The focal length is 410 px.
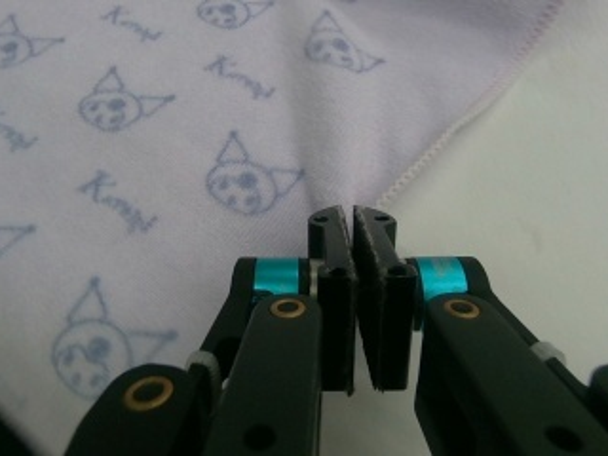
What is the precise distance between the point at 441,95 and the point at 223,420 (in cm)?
14.5

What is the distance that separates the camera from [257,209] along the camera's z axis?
13.0 centimetres

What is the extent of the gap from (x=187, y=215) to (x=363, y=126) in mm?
71

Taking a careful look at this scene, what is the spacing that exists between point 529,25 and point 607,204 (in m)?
0.08

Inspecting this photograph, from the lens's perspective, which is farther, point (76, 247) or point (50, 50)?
point (50, 50)

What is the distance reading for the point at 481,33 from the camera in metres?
0.16

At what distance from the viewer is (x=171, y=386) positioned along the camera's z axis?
5.6 centimetres

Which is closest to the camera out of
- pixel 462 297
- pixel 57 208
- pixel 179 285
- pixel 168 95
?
pixel 462 297

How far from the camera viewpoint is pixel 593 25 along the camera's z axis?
160 mm

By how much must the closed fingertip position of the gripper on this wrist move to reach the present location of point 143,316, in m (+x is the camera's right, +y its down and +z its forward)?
(-0.054, 0.016, 0.002)

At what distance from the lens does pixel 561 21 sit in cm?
16.1

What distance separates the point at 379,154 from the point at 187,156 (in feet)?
0.23

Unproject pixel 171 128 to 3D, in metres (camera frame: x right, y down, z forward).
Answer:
(-0.052, -0.040, 0.164)

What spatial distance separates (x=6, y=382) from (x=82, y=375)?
1.8cm

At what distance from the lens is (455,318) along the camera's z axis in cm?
6.9

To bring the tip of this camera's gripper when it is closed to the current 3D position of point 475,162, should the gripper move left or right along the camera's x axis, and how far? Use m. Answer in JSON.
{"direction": "right", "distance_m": 0.049}

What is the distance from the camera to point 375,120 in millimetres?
155

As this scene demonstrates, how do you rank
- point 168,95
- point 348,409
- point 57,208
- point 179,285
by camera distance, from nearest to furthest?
point 348,409 < point 179,285 < point 57,208 < point 168,95

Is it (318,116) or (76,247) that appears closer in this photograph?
(76,247)

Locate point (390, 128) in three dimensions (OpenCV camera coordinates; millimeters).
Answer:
(32, -37, 153)

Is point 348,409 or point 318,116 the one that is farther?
point 318,116

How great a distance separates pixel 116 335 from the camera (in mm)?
110

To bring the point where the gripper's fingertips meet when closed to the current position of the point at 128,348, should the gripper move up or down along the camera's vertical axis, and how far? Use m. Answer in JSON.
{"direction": "down", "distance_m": 0.023}

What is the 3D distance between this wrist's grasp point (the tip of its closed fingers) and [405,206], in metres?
0.03

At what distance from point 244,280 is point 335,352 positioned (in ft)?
0.08

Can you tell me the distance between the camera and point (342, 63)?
6.57 inches

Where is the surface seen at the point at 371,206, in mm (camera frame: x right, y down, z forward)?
(21, -7, 127)
